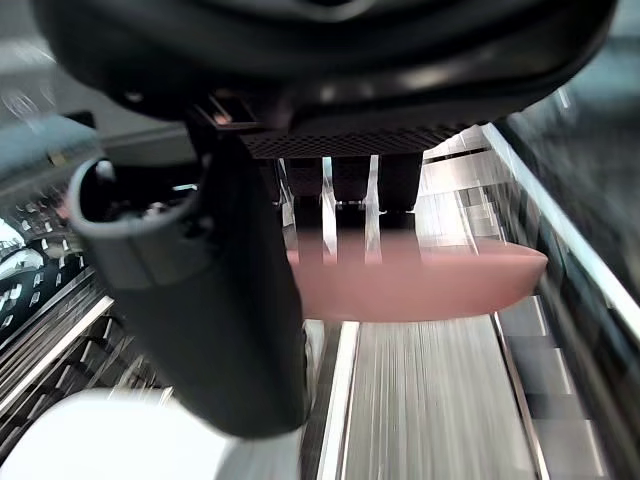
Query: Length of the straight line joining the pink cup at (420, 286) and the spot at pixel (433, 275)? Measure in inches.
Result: 0.2 in
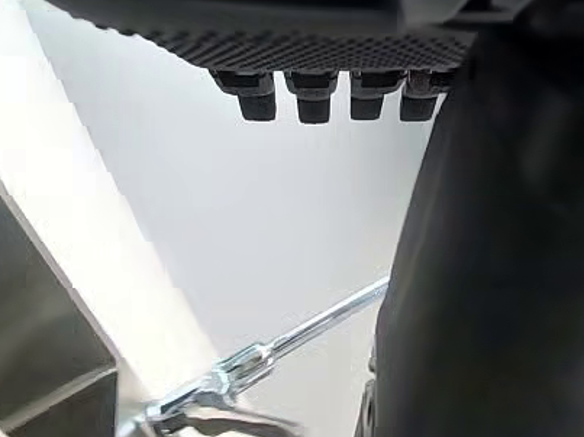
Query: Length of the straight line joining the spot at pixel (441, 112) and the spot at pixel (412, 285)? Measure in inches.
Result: 1.0 in
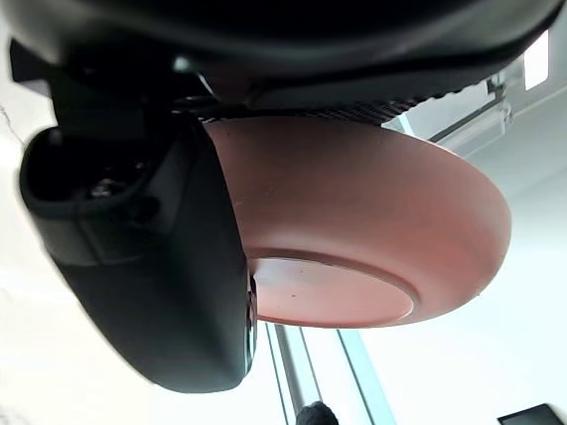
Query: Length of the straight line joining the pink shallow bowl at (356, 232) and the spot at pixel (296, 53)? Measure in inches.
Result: 2.5 in
